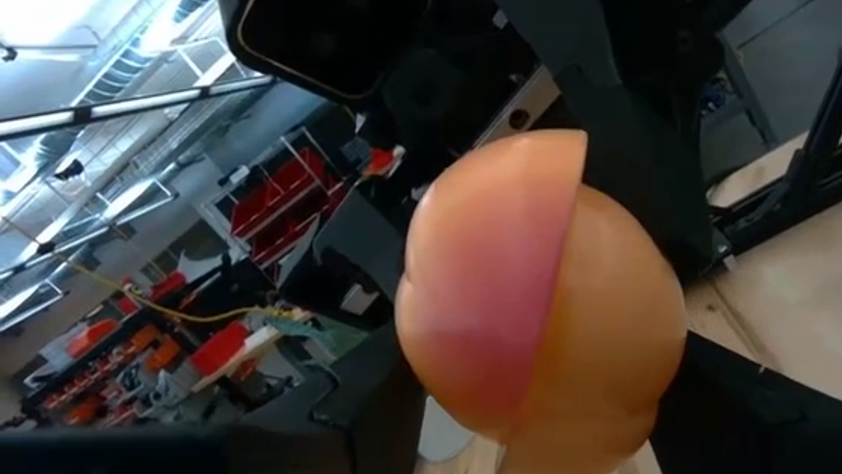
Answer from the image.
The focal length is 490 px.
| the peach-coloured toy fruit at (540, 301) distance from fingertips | 4 centimeters |
